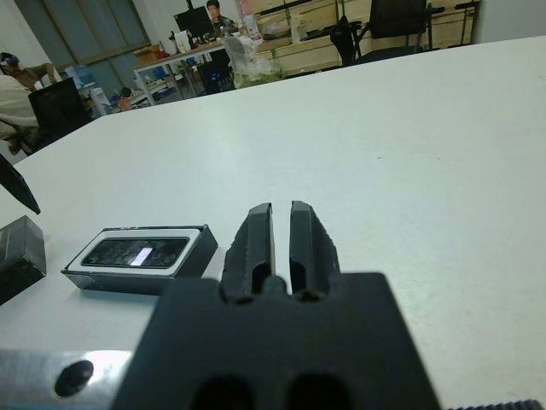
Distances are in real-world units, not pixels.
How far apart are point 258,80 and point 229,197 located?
253.1 centimetres

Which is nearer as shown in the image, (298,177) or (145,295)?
(145,295)

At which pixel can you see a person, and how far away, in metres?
(16,97), 1.661 metres

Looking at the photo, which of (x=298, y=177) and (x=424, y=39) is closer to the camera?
(x=298, y=177)

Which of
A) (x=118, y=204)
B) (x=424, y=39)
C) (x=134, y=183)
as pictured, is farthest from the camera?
(x=424, y=39)

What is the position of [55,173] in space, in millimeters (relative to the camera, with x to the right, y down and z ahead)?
(-412, -83, 456)

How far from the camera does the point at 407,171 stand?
0.723 feet

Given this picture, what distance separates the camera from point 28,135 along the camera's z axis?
1.724 m

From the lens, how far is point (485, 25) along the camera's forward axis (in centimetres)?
187.0

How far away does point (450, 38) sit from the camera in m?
2.095

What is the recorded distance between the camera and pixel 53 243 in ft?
0.881

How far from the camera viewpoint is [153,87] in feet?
11.229

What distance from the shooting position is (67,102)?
1.806m

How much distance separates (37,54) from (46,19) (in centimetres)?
62.1

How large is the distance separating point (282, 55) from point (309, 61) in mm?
263

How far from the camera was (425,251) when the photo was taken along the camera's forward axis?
15.6cm

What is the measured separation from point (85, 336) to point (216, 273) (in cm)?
9.2

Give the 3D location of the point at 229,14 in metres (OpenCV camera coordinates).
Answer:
(-0.674, -2.654, 3.267)
